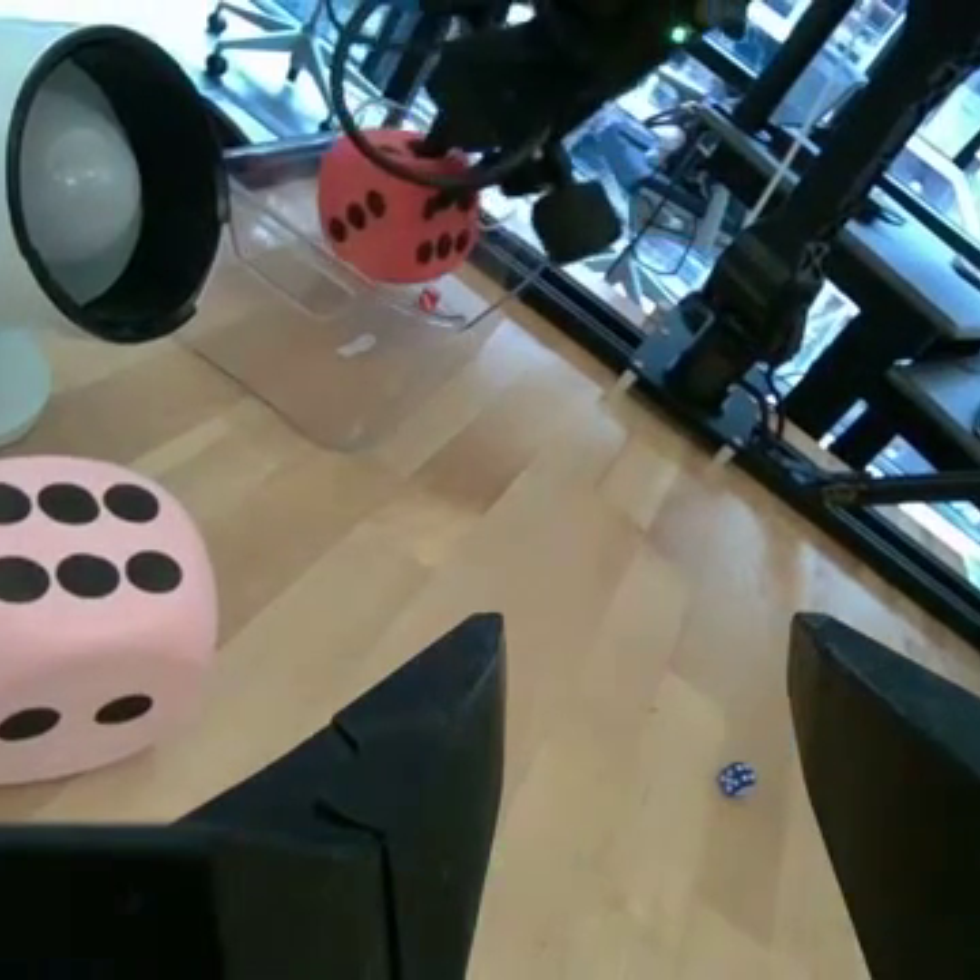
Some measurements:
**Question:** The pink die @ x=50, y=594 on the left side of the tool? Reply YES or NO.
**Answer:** YES

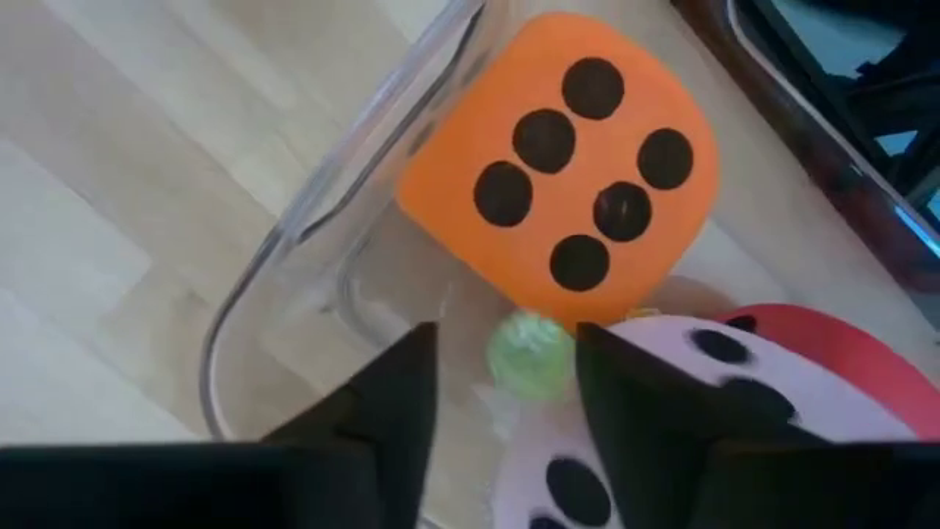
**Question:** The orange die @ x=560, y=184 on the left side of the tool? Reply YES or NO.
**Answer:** NO

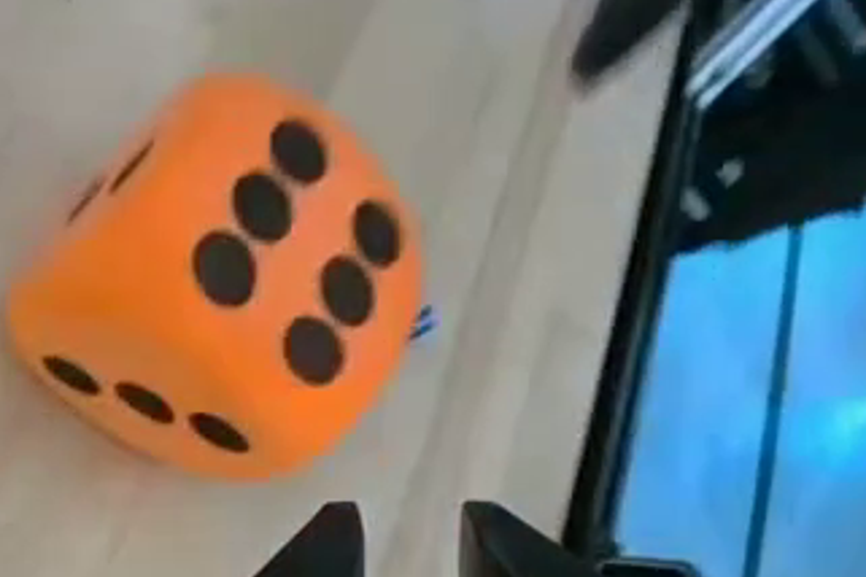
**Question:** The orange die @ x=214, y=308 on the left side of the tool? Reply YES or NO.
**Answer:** YES

